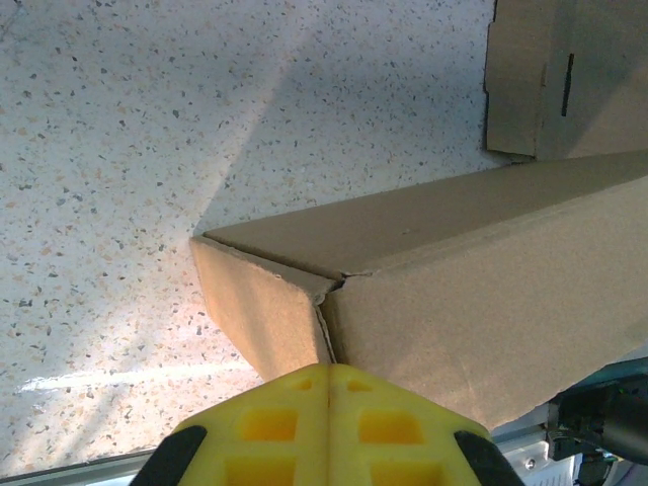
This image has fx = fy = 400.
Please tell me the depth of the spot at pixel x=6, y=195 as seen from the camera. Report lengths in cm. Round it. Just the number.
18
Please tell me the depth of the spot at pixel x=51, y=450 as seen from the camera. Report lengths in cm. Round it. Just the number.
20
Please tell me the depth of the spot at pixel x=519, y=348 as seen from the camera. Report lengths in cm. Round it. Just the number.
12
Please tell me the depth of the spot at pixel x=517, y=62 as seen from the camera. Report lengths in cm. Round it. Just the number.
34
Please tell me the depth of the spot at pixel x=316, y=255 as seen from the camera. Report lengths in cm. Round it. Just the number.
11
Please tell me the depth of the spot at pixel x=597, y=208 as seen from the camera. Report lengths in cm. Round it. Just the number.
13
